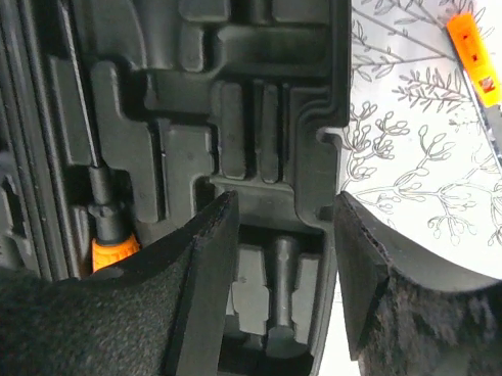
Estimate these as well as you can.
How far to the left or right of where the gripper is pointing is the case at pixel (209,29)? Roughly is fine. left by 3 centimeters
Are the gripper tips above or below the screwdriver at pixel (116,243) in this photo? above
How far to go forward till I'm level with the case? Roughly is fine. 6 centimeters
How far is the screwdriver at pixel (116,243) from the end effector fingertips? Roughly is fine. 11 centimeters
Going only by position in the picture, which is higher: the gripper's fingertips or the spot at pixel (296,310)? the gripper's fingertips
